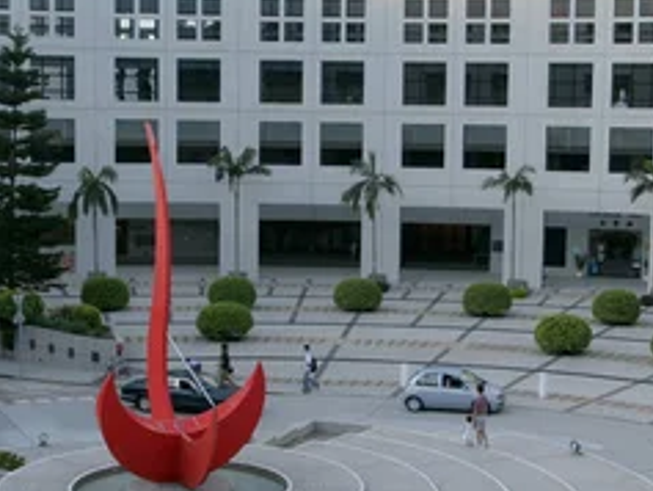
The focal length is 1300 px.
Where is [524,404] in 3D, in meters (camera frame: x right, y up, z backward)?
(5.15, -4.11, -33.39)

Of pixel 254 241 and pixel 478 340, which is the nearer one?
pixel 478 340

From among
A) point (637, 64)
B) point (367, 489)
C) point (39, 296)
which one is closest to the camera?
point (367, 489)

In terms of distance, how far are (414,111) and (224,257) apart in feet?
33.4

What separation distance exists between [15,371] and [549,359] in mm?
15925

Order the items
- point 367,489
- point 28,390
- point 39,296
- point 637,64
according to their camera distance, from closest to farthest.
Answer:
1. point 367,489
2. point 28,390
3. point 39,296
4. point 637,64

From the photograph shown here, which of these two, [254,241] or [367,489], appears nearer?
[367,489]

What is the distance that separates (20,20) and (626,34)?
24.5 m

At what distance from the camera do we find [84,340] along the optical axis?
39074mm

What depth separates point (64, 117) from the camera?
178ft

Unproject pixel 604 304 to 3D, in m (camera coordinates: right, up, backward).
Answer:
(9.09, -1.94, -42.18)

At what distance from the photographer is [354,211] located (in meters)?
57.1

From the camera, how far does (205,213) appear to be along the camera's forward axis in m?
58.2

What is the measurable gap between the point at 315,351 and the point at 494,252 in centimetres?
1897

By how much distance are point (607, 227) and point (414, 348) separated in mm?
19053

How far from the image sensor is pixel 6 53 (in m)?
44.2

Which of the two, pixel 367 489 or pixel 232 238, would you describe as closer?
pixel 367 489

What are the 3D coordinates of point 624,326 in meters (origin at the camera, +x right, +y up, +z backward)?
(9.86, -2.70, -42.73)

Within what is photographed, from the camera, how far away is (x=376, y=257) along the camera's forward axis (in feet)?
181

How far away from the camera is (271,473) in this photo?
2328cm

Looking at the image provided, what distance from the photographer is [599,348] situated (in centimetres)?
3963

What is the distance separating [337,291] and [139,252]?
16734 millimetres

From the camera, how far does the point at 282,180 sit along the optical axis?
181 ft
